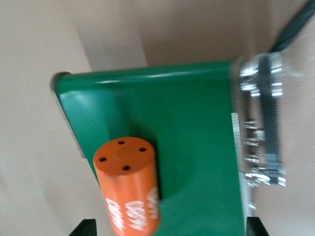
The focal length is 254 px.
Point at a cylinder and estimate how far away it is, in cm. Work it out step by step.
Pixel: (129, 187)
Endpoints: (102, 191), (157, 187)
Span in pixels = √((157 - 102)² + (191 - 187)²) = 55 px
Actual span ≈ 4.3 cm
Distance from the camera = focal length · actual span / span in pixels = 254 · 4.3 / 55 = 19.9 cm
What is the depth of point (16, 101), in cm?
35.4
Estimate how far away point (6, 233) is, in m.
0.679
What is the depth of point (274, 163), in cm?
20.1
